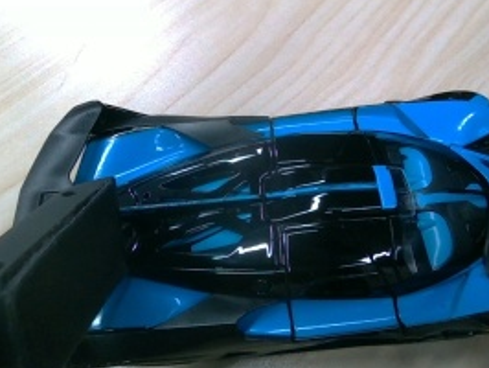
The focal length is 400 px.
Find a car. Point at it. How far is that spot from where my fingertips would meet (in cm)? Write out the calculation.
Where the fingertips would meet: pixel (298, 195), depth ≈ 11.4 cm
Car: pixel (304, 218), depth ≈ 8.5 cm
Forward = object depth - fingertip depth = 8.5 - 11.4 = -2.9 cm
Right of the fingertips ≈ -0.1 cm
Down from the fingertips ≈ 0.3 cm
Distance = √(forward² + right² + down²) = √((-2.9)² + (-0.1)² + 0.3²) = 2.9 cm
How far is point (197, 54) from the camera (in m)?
0.163
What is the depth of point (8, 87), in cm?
15.7
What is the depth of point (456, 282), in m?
0.086
